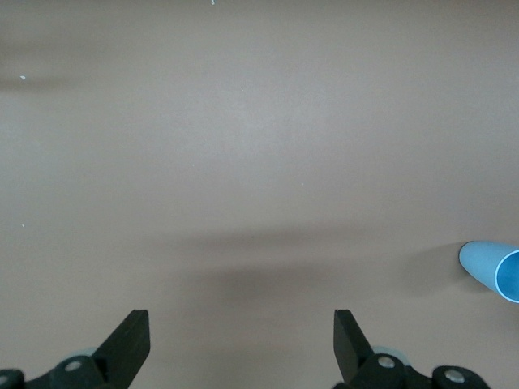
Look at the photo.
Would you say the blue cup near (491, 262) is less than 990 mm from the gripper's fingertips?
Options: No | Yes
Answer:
Yes
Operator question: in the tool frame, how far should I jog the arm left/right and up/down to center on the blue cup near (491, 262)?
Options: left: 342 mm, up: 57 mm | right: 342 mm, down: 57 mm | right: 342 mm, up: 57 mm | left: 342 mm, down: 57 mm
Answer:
right: 342 mm, down: 57 mm
